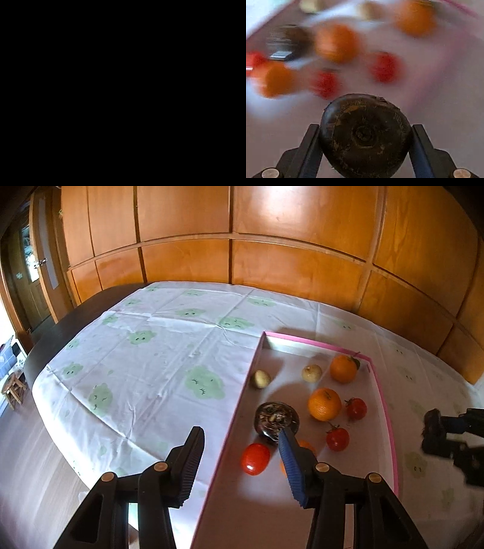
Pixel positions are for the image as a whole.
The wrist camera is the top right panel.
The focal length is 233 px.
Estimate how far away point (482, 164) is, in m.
0.173
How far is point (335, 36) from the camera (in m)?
0.215
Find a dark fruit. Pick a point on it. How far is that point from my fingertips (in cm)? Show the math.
Where the fingertips would meet: pixel (367, 132), depth ~ 12.9 cm
Dark fruit: pixel (365, 138), depth ~ 10.2 cm
Forward = object depth - fingertip depth = 10.2 - 12.9 = -2.7 cm
Right of the fingertips ~ -0.1 cm
Down from the fingertips ~ -0.5 cm
Straight-line distance = sqrt(forward**2 + right**2 + down**2) = sqrt((-2.7)**2 + (-0.1)**2 + (-0.5)**2) = 2.7 cm
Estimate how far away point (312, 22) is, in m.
0.279
